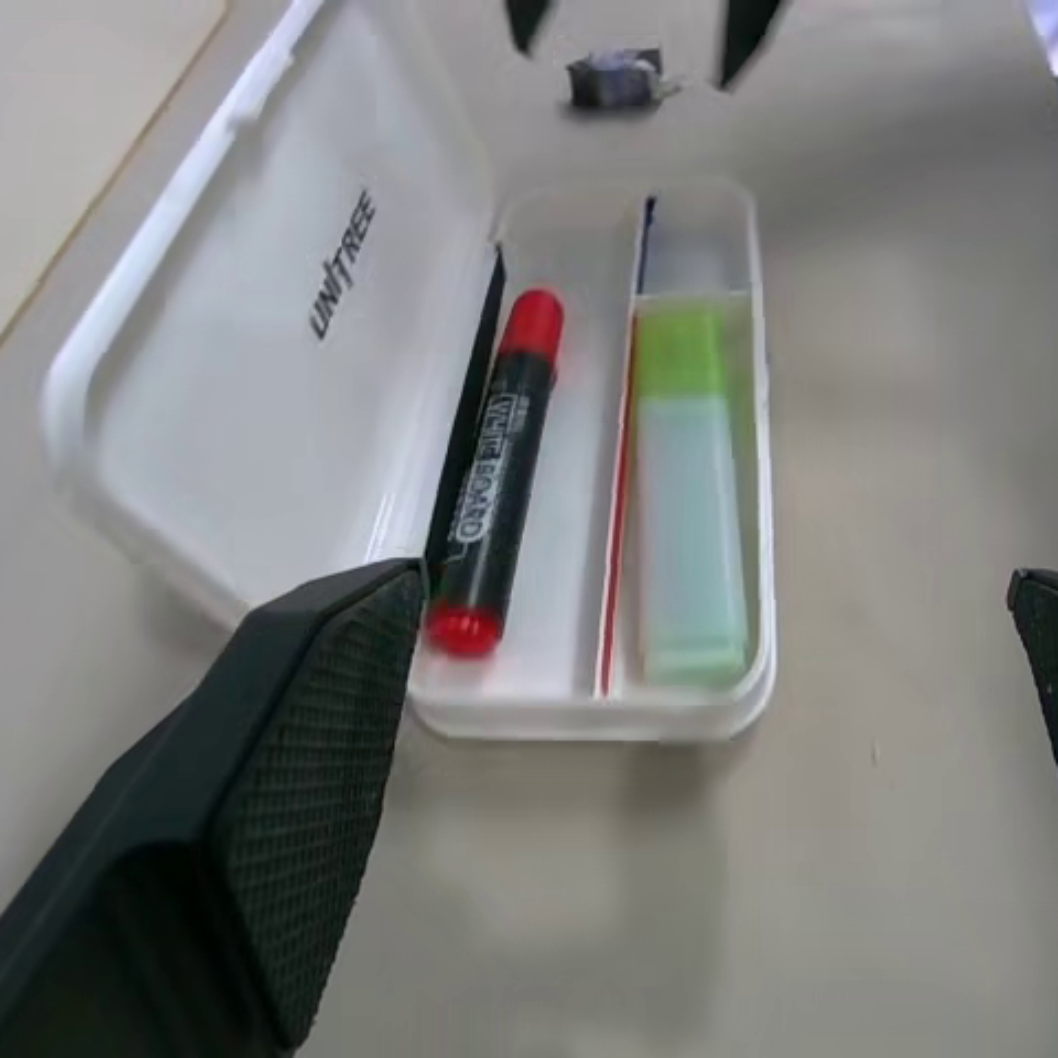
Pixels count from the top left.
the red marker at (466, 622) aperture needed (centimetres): 1.6
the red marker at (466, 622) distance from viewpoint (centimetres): 19.5
